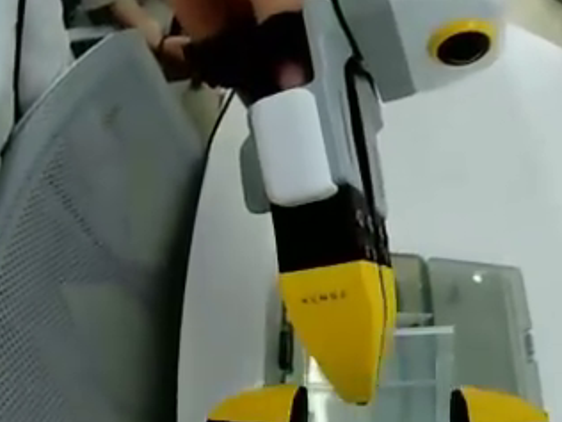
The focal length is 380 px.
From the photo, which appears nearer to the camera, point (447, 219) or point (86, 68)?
point (86, 68)

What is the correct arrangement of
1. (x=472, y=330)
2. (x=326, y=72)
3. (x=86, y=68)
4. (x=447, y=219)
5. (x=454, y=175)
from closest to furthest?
(x=326, y=72) < (x=86, y=68) < (x=472, y=330) < (x=447, y=219) < (x=454, y=175)

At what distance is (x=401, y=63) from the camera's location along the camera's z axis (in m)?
0.137

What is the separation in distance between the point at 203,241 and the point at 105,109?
0.464ft

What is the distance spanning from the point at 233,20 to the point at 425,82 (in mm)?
88

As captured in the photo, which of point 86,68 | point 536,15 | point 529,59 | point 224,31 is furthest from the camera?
point 536,15

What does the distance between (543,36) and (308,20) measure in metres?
3.337

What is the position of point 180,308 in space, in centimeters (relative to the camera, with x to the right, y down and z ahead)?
(-9.3, 8.5, 32.4)

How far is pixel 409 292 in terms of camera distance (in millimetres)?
302

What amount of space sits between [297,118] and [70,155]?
0.199m

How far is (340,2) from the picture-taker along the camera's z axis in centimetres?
11.1

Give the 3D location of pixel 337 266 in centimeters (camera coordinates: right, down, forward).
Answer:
(1.5, 1.5, 10.2)

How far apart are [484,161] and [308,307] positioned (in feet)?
1.360

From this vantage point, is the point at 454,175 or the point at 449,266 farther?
the point at 454,175

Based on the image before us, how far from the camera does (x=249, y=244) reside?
33.4 centimetres

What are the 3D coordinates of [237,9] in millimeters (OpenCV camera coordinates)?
(-23, -83, 143)

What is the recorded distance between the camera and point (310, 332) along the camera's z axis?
4.24 inches

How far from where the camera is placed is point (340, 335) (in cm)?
10.5

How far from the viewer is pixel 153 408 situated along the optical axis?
0.852 feet

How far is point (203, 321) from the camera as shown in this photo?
296mm

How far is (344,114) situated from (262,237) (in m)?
0.236

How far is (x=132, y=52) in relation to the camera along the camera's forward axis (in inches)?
10.26

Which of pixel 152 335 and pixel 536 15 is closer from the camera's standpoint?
pixel 152 335
